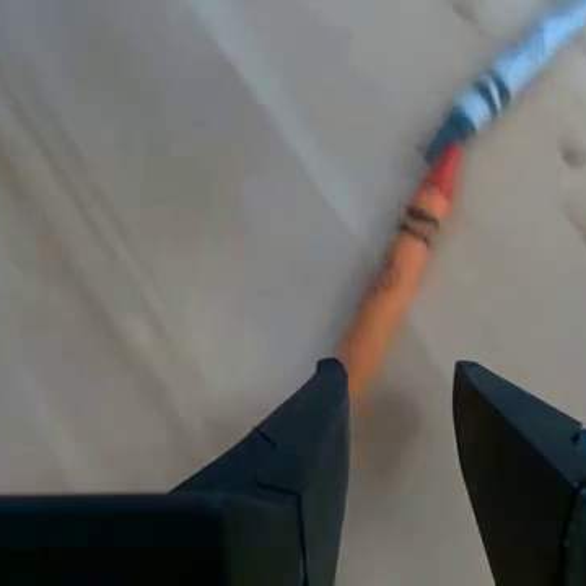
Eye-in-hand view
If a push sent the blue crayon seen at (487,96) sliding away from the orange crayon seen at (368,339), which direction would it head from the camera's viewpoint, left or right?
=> right
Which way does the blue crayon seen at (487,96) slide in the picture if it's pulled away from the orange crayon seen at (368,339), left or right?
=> right
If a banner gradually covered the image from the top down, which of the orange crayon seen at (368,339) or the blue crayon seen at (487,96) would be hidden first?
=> the blue crayon
